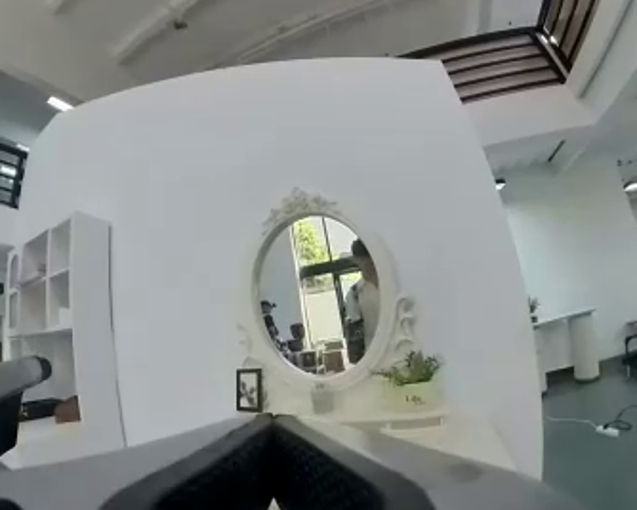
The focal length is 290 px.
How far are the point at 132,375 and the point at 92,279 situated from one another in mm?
591

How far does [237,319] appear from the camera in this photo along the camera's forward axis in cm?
108.9

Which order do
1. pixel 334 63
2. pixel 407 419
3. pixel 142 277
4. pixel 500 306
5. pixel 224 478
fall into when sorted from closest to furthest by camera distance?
pixel 224 478
pixel 407 419
pixel 500 306
pixel 334 63
pixel 142 277

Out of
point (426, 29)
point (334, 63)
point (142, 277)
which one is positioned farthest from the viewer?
point (426, 29)

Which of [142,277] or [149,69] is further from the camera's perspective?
[149,69]

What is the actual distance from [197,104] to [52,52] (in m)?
4.67

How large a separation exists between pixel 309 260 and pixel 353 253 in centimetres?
16.8

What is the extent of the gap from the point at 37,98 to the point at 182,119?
4.83 metres

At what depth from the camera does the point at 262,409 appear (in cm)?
92.3

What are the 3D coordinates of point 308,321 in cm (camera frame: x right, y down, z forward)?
(-3.6, 24.4, 103.5)

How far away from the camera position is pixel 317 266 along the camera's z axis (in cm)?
106.5

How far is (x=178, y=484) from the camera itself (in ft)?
0.18

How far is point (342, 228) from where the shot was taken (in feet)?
3.46

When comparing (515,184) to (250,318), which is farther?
(515,184)

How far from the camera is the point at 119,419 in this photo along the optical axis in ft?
4.04

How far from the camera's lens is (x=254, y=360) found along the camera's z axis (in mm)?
1010

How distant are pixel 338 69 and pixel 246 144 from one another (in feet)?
1.72

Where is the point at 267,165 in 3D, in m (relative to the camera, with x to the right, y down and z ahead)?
(-0.207, -0.383, 1.184)

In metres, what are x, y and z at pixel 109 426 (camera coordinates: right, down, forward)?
(-1.129, 0.943, 1.161)

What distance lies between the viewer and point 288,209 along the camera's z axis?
1.06 meters

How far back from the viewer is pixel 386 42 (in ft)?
13.97

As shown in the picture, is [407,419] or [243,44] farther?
[243,44]

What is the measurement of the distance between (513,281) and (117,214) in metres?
1.99
